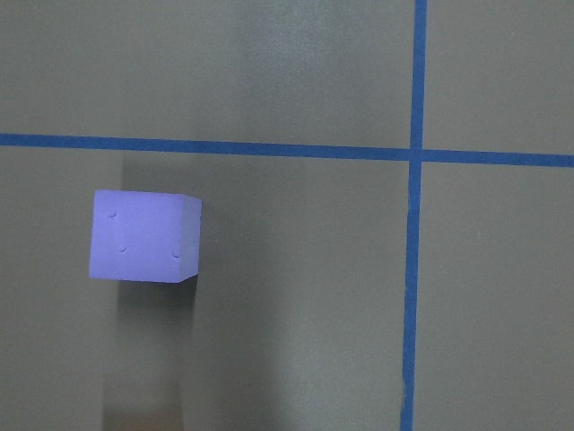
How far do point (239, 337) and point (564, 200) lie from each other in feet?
0.944

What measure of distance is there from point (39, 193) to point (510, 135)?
0.392m

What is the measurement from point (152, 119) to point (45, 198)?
11.0 cm

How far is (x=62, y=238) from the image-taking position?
0.340m

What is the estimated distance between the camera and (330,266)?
33.8cm

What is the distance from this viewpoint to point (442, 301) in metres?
0.336

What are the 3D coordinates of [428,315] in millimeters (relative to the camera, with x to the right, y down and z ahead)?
(115, 83, 336)

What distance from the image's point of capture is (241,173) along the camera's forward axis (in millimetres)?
341

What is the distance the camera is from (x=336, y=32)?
0.343m

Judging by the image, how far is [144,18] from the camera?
0.344 metres

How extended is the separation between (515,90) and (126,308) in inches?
14.42

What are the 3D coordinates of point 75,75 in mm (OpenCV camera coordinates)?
(-176, -115, 344)

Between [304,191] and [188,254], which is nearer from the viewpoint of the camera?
[188,254]

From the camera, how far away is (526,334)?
1.099ft

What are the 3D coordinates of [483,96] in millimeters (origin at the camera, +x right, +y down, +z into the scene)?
(162, -97, 341)

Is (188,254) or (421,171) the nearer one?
(188,254)

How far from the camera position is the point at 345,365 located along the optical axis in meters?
0.335

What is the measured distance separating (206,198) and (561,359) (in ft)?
1.042

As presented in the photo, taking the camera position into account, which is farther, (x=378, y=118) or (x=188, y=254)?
(x=378, y=118)

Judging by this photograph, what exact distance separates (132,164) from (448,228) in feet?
0.870

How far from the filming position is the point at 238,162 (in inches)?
13.42
